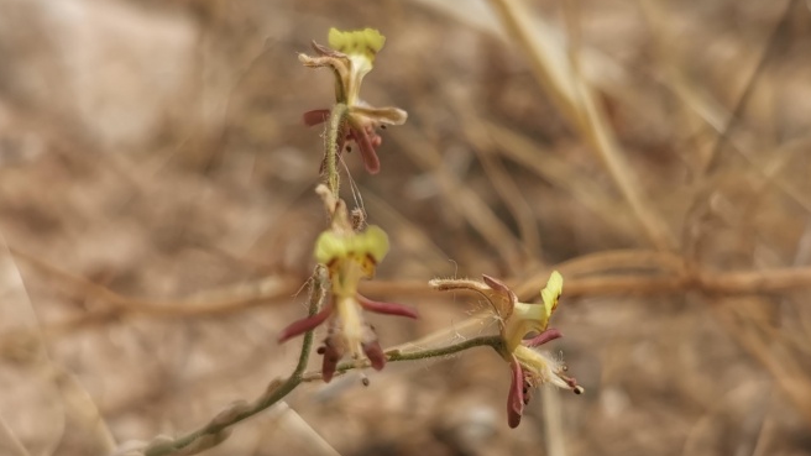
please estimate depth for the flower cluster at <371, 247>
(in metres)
0.107 m
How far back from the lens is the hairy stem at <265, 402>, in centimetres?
11.4 cm
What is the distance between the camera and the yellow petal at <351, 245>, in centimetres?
10.7 cm
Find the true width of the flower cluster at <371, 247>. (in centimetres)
2.2 cm
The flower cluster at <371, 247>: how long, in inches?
1.3 in
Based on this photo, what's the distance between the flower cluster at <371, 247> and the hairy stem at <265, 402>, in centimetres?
1.7 cm
